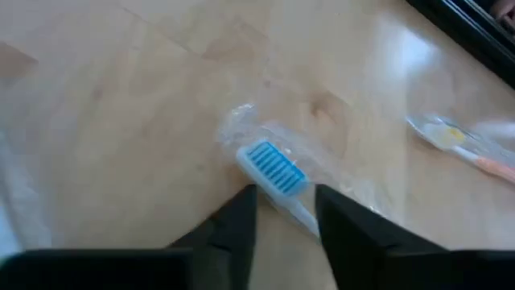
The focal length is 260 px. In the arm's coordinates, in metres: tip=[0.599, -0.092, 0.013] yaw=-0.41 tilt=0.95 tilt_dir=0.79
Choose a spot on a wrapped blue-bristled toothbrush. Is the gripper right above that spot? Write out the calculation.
Wrapped blue-bristled toothbrush: pixel (273, 171)
Going straight down, the gripper lands at: (283, 193)
Gap right in the image ~ -0.006 m
Gap up in the image ~ 0.007 m
Image right, in the arm's axes = (cos(yaw), sin(yaw)) = (cos(-0.41), sin(-0.41)) = (0.917, -0.399)
Image up, in the arm's axes = (-sin(yaw), cos(yaw)) = (0.399, 0.917)
Move = gap right * image right + gap up * image up = -0.006 * (0.917, -0.399) + 0.007 * (0.399, 0.917) = (-0.003, 0.009) m
Target = tip + move = (0.599, -0.092) + (-0.003, 0.009) = (0.596, -0.083) m
Distance to move = sqrt((-0.003)**2 + 0.009**2) = 0.009 m
Lined up (within 0.02 m)? 0.009 < 0.02, so yes
